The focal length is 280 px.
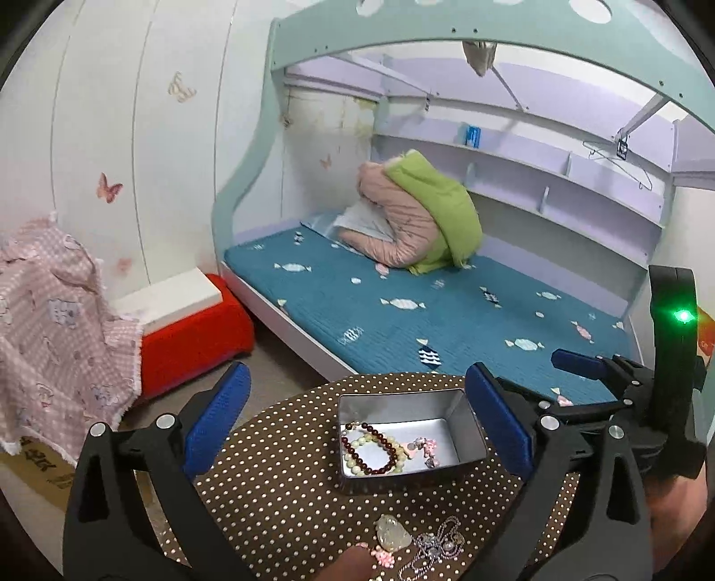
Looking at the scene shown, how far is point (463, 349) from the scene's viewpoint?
0.857 m

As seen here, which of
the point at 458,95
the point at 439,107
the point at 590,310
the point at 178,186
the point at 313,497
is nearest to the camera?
the point at 313,497

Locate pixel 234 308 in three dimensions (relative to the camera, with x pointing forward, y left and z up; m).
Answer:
(1.088, 0.527, -0.089)

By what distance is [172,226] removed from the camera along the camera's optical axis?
1028 millimetres

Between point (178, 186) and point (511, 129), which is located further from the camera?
point (511, 129)

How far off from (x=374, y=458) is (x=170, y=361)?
1.012 meters

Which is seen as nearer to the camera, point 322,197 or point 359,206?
point 359,206

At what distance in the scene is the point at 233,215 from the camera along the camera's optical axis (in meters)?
1.240

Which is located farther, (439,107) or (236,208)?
(439,107)

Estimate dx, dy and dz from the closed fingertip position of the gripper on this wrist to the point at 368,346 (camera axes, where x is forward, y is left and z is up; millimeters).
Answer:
(712, -33, -147)

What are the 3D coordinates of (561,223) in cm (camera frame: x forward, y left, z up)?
(110.7, -105.5, 33.2)

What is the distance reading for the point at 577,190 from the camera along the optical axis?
3.372 ft

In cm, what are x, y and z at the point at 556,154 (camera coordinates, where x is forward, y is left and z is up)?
(106.0, -107.2, 71.7)

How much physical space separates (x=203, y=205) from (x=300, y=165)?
0.604 meters

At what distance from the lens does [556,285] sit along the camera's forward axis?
51.21 inches

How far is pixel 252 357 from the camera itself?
1.268 m

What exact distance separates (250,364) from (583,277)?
1.863 meters

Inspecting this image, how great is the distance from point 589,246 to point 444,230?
881mm

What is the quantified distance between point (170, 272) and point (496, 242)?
1799mm

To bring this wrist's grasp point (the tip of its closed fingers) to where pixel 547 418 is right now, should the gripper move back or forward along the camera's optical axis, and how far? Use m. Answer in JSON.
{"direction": "back", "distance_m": 0.066}

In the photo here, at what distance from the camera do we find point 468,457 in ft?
0.802

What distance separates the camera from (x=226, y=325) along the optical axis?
1.082 m

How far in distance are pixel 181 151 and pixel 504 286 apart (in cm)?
167.3

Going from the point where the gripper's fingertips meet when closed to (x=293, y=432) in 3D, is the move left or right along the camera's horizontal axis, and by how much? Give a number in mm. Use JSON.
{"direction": "left", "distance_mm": 76}

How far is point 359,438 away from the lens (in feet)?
0.924

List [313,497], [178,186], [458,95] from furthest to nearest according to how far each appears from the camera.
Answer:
1. [458,95]
2. [178,186]
3. [313,497]

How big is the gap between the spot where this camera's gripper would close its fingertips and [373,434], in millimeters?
206
